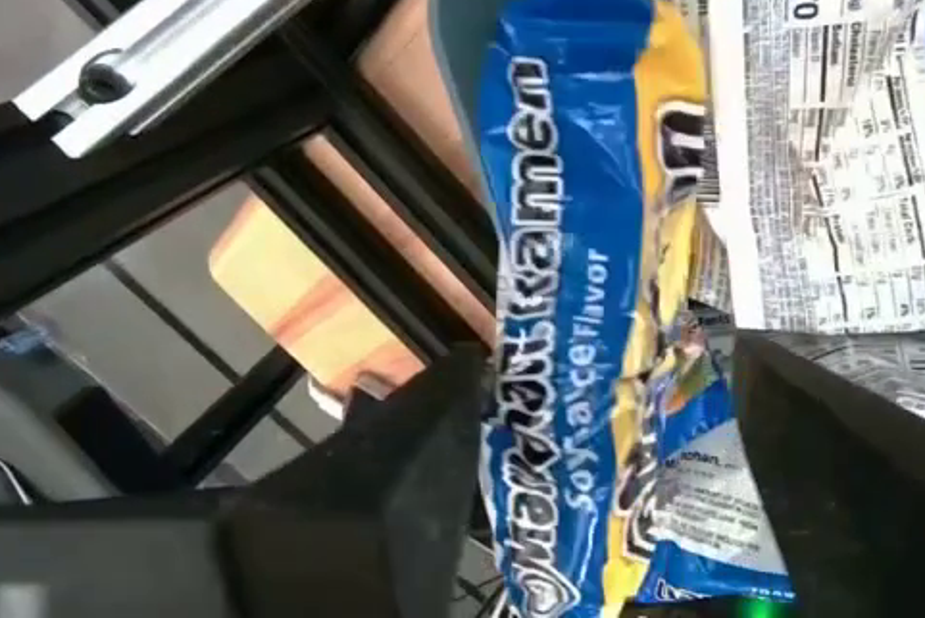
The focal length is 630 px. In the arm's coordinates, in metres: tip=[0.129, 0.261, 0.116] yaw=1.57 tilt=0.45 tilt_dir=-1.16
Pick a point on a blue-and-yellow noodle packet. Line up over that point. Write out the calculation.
Blue-and-yellow noodle packet: pixel (612, 395)
Spot straight below the gripper: (600, 379)
Gap right in the image ≈ 0.003 m
Gap up in the image ≈ 0.000 m
Image right, in the arm's axes = (cos(yaw), sin(yaw)) = (cos(1.57), sin(1.57)) = (0.001, 1.000)
Image up, in the arm's axes = (-sin(yaw), cos(yaw)) = (-1.000, 0.001)
Move = gap right · image right + gap up · image up = 0.003 · (0.001, 1.000) + 0.000 · (-1.000, 0.001) = (0.000, 0.003) m
Target = tip + move = (0.129, 0.261) + (0.000, 0.003) = (0.129, 0.264) m
Length of the move = √(0.000² + 0.003²) = 0.003 m
Lined up to begin with (within 0.02 m)? 0.003 < 0.02, so yes
